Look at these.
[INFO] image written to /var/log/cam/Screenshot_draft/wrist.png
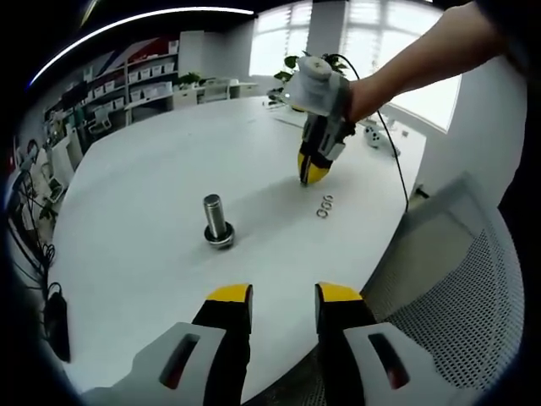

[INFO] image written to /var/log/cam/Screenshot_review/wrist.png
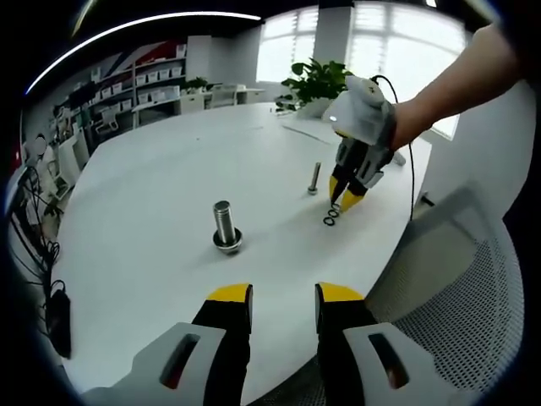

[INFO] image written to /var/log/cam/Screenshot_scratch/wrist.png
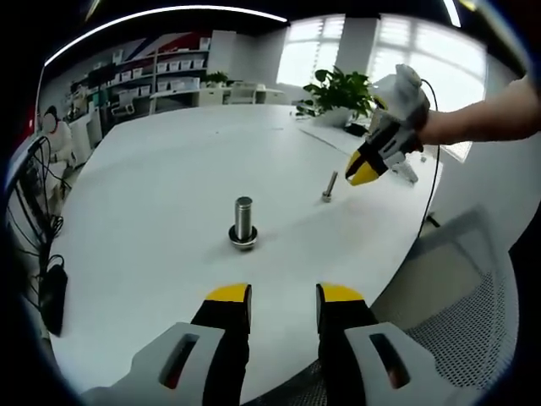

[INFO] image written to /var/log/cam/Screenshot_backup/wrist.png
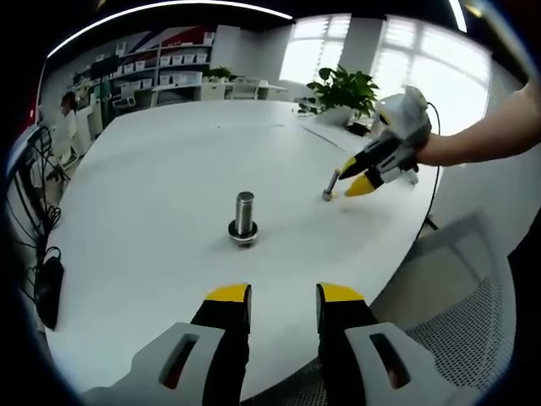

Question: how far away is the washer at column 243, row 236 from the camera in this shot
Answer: 205 millimeters

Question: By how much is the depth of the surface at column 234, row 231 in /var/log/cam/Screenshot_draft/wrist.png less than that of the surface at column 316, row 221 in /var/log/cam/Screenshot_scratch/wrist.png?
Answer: 48 millimeters

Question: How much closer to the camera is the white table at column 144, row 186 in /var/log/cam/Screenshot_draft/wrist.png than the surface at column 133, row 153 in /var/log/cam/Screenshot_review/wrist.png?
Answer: 154 millimeters

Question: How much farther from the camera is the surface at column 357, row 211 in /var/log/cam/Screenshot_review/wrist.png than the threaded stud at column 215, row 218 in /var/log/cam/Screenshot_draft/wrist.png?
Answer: 117 millimeters

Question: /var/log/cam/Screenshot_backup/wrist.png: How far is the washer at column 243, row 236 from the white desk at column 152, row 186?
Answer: 204 millimeters

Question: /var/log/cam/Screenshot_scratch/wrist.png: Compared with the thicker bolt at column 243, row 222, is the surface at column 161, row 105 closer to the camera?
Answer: no

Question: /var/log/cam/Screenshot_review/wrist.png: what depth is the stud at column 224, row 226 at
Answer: 189 millimeters

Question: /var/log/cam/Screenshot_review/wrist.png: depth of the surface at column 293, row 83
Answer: 758 millimeters

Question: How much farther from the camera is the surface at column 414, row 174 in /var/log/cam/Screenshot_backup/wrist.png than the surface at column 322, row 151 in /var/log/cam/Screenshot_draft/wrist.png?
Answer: 246 millimeters

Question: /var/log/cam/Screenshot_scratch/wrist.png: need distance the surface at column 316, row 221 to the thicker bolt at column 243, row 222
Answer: 131 millimeters

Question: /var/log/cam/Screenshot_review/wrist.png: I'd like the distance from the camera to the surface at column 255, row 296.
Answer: 175 millimeters

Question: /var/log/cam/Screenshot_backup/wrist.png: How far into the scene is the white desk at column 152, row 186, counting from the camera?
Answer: 259 millimeters

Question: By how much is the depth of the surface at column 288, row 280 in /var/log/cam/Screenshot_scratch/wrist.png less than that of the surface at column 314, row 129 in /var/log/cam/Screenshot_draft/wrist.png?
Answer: 75 millimeters

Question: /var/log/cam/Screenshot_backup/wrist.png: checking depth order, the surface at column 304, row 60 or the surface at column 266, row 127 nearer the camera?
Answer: the surface at column 266, row 127

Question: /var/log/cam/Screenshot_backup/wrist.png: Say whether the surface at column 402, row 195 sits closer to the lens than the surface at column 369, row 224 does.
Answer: no

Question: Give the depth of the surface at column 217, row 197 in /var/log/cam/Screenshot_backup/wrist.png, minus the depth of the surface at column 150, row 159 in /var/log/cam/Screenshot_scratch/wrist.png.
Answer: -82 millimeters

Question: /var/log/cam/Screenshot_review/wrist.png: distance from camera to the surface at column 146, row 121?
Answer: 3329 millimeters

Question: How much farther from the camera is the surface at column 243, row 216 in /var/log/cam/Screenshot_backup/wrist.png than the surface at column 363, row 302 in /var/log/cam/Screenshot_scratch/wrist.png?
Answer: 109 millimeters

